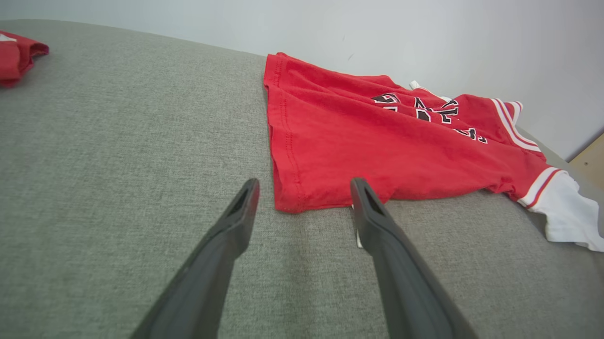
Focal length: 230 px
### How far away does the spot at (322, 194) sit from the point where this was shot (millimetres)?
roughly 168mm

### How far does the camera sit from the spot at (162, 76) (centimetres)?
roughly 23.2cm

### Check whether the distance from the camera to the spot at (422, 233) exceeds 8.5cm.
yes

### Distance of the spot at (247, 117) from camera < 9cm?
no

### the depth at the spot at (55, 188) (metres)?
roughly 0.127m

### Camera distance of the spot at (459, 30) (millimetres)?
roughly 582mm

